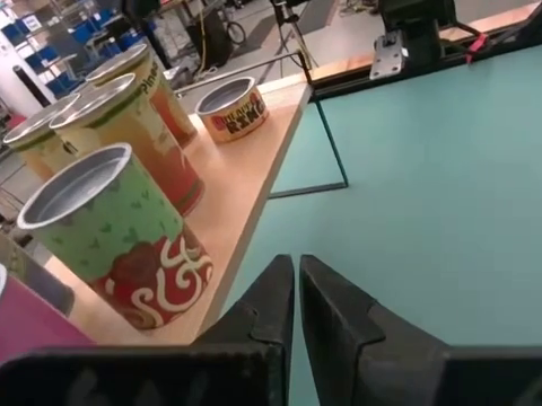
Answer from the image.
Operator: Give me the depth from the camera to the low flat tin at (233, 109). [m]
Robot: Approx. 0.329 m
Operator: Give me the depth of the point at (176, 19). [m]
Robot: Approx. 4.603 m
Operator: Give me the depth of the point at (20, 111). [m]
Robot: Approx. 4.880 m
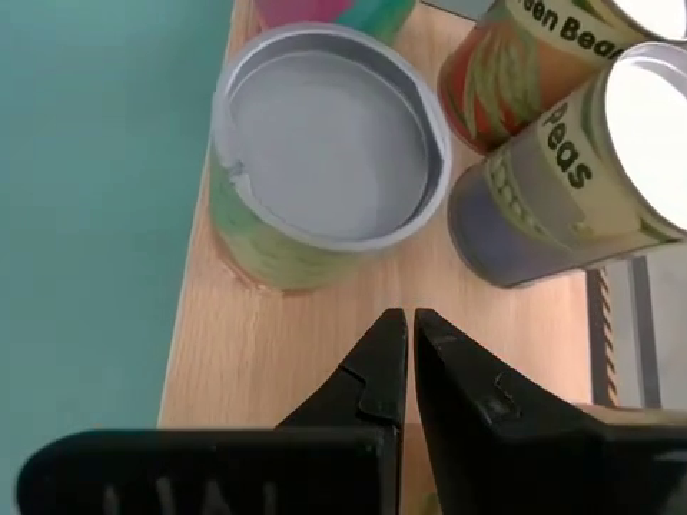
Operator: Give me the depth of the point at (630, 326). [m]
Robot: Approx. 1.466 m
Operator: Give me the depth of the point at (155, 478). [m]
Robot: Approx. 0.038 m
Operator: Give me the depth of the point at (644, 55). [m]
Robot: Approx. 0.149 m
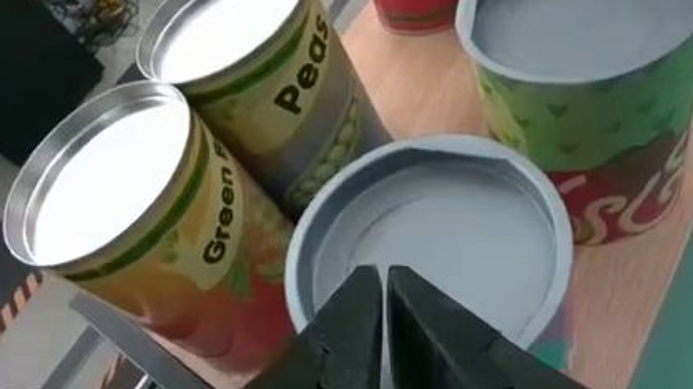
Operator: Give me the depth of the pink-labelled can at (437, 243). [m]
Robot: Approx. 0.128 m
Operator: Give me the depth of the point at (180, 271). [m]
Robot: Approx. 0.155 m
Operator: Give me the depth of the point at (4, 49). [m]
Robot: Approx. 2.073 m
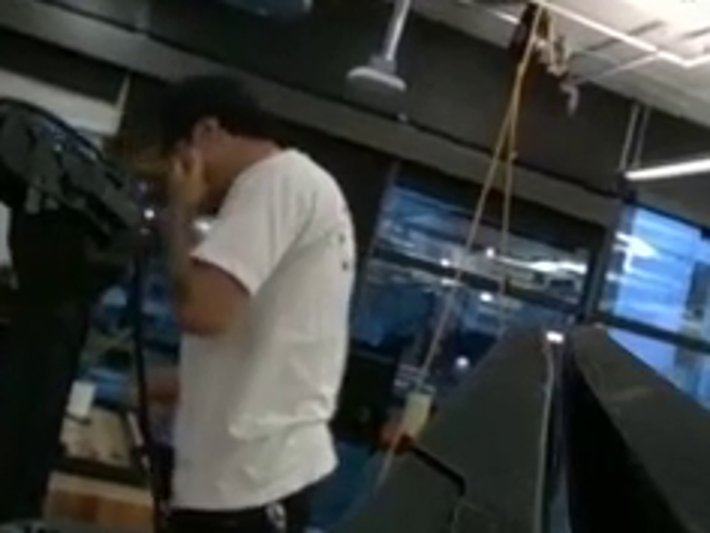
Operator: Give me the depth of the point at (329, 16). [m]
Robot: Approx. 4.500 m
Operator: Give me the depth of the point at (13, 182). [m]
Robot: Approx. 0.625 m
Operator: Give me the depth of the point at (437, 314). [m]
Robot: Approx. 4.633 m
